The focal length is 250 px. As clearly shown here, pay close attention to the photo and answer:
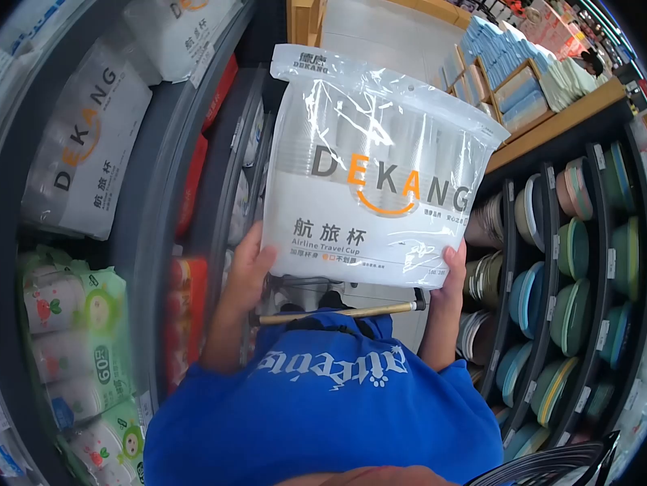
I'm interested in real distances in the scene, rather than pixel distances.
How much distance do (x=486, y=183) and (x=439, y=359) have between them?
4.119 ft

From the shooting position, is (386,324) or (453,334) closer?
(453,334)

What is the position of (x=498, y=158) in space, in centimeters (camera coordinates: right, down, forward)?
(93.8, -45.8, 103.2)

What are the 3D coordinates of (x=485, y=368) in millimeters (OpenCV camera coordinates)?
(940, 694, 1065)

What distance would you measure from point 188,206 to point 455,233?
24.04 inches

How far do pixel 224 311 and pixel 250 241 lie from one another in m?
0.11

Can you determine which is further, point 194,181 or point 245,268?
point 194,181

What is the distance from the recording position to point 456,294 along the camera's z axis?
14.60 inches

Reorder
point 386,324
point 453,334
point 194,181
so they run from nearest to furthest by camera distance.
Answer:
point 453,334 → point 194,181 → point 386,324

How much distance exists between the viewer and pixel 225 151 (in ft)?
2.02

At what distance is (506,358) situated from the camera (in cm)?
91.9

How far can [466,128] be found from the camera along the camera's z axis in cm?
29.7

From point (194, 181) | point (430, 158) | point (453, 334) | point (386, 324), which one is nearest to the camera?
point (430, 158)

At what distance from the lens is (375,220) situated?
29.0 cm

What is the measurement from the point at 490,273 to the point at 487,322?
290mm

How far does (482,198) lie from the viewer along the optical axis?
1.35m

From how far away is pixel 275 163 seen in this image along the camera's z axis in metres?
0.28

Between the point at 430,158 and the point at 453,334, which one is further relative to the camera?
the point at 453,334

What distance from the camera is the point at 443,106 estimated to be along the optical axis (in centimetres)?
27.5

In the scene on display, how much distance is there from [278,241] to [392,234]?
13.9cm

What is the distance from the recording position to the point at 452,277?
34.9 cm

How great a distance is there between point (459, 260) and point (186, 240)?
633 millimetres

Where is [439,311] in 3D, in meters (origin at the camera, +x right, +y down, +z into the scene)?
(0.209, 0.119, 0.400)
